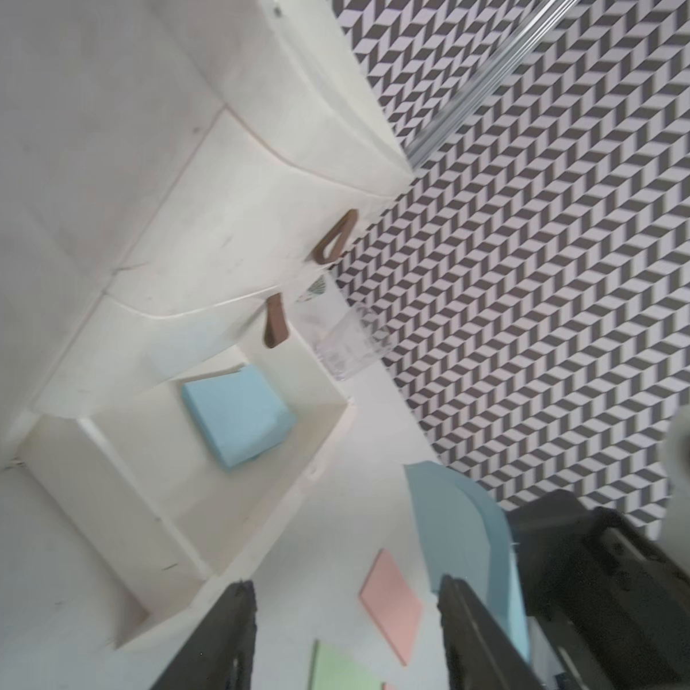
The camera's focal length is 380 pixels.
tool tip to the larger brown handle at 342,231, distance please
(Unit: centimetres)
Answer: 20.0
Identify whether the light blue sticky note at 242,415 is left or right of the gripper in the image.
Answer: left
how much to move the arm left or right and up or down so it lines up with the green sticky note at 330,669
(Unit: centimetres) Use signs: + is left and down.
Answer: +0.1, +25.4
Estimate depth: the light blue sticky note at 242,415. (Unit: centimetres)
Answer: 37.4
What forward distance along the tool axis separates the fingertips from the green sticky note at 330,669? (Unit: centimetres)
Answer: 11.3
